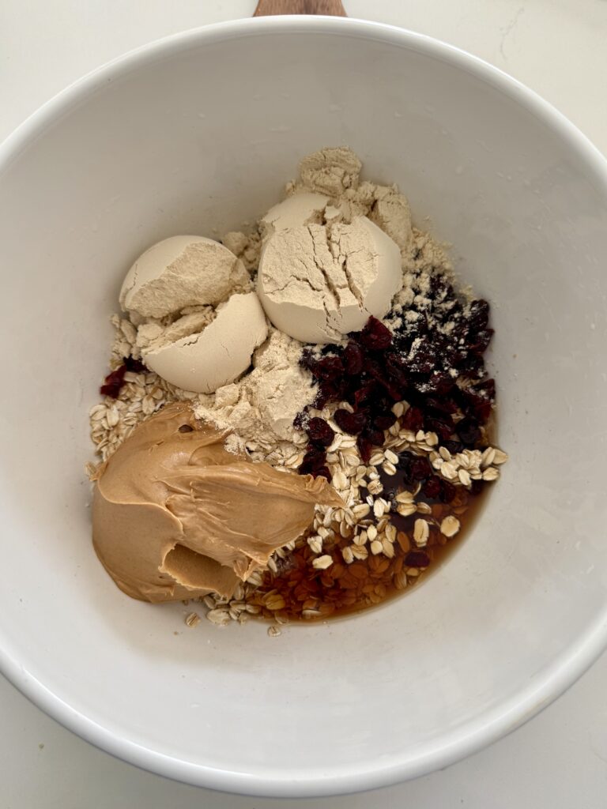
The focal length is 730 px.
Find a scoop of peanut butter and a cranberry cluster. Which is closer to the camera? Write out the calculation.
Scoop of peanut butter: at (193, 509), depth ≈ 23.9 cm
Cranberry cluster: at (409, 377), depth ≈ 26.4 cm
Depths: 23.9 < 26.4
Closer: scoop of peanut butter
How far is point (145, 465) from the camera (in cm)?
24.0
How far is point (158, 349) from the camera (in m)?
0.255
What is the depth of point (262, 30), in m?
0.218
